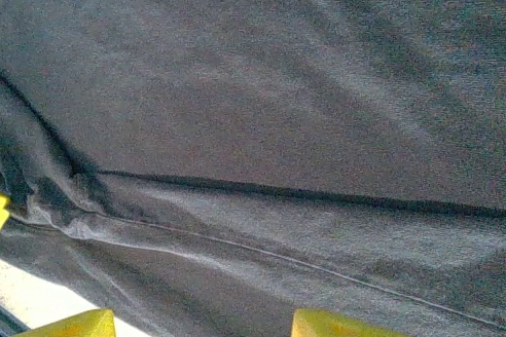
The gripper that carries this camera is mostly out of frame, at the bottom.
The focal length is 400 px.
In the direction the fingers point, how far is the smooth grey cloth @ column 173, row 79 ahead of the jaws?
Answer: Roughly 18.9 centimetres.
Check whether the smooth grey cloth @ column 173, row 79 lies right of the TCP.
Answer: No.
